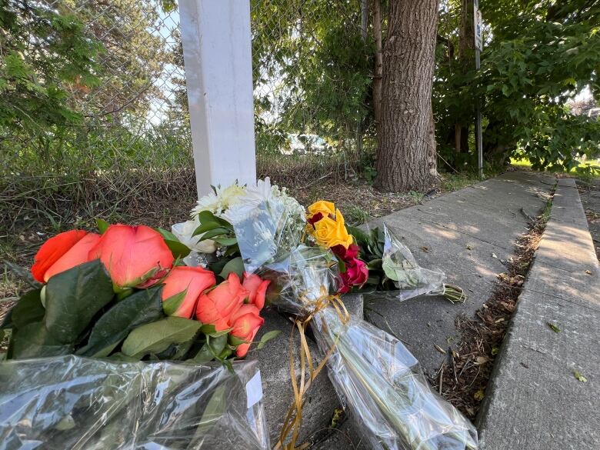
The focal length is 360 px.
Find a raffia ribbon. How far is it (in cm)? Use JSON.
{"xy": [311, 371], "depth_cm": 42.6}
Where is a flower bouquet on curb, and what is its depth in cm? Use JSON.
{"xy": [400, 268], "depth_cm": 62.5}
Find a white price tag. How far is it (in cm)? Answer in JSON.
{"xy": [254, 390], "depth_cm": 37.4}
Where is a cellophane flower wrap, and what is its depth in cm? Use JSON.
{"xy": [350, 341], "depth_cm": 46.7}
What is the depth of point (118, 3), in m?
0.89
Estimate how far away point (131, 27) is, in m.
0.92
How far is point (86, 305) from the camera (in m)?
0.30
